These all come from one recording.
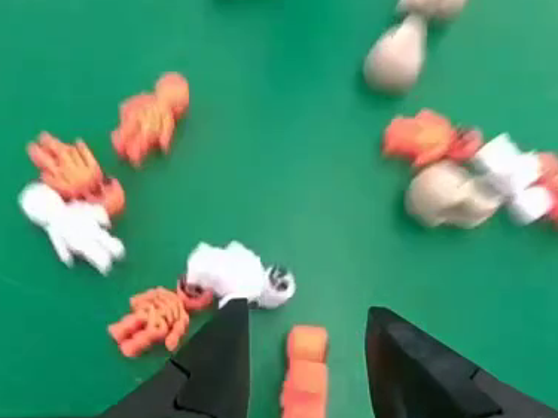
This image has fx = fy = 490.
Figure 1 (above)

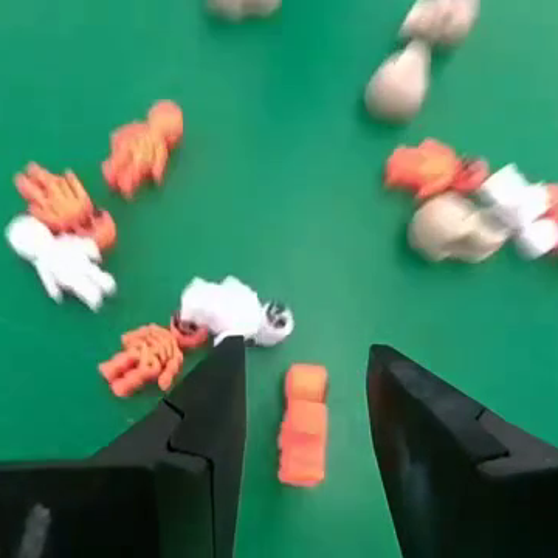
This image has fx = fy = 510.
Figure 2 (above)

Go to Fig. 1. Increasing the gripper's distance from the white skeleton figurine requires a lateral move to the right.
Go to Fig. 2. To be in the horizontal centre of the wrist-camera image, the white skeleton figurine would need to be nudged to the right.
